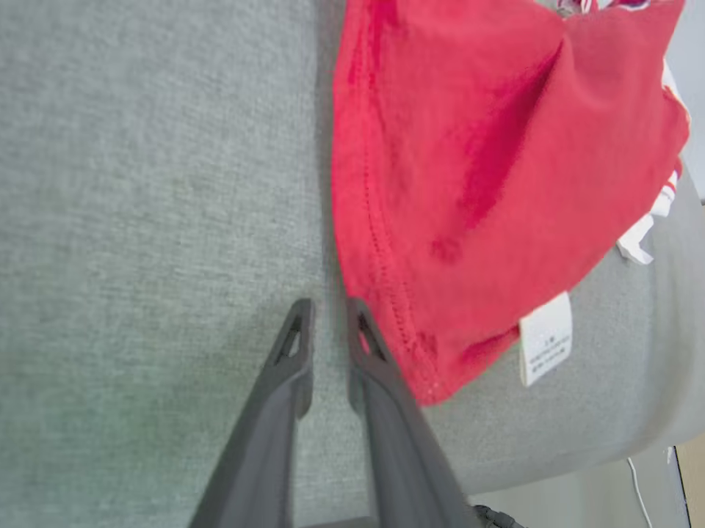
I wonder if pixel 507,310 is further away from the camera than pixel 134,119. yes
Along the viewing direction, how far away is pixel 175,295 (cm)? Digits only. 8.5
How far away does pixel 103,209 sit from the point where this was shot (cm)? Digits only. 8.1
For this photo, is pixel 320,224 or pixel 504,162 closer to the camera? pixel 320,224
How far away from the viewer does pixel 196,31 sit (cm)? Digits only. 9.5
